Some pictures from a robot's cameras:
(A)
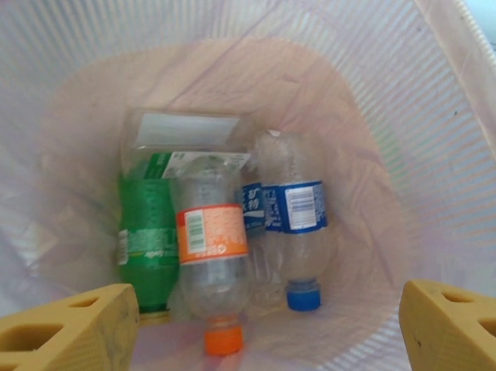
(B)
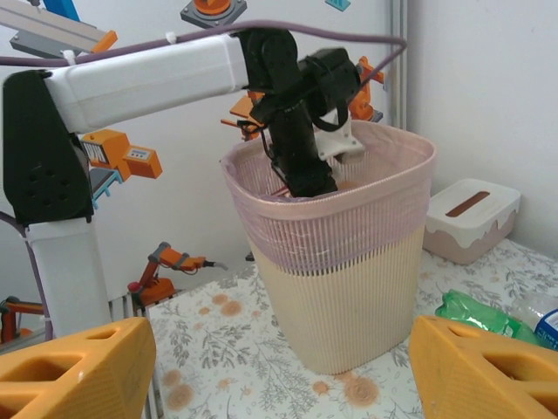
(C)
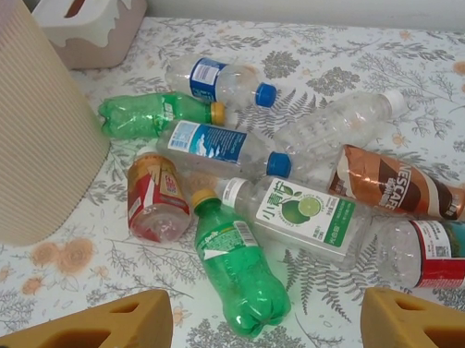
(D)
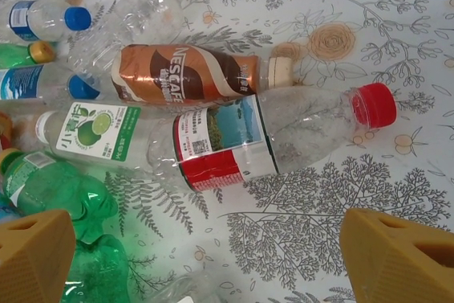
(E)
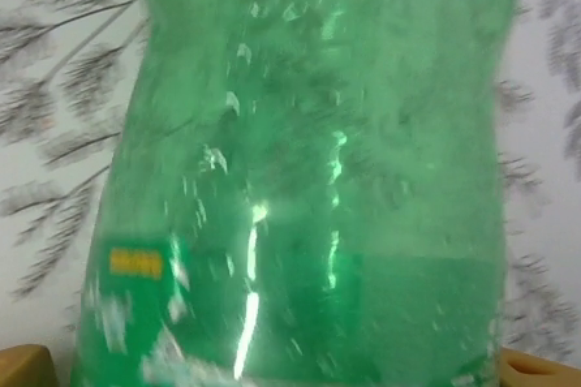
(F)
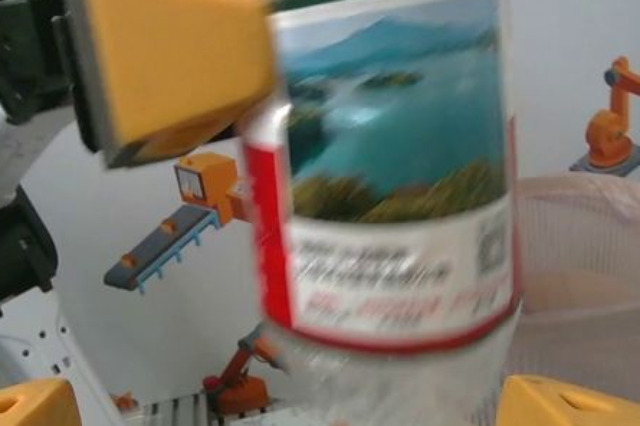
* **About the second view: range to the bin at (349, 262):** 15 inches
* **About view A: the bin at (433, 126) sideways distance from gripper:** 4 inches right
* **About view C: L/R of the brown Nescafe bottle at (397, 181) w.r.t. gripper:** Right
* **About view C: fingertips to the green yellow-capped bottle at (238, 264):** 10 inches
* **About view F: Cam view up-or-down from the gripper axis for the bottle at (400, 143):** Up
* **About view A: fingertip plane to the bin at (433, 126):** 6 inches
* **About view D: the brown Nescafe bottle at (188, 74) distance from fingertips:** 7 inches
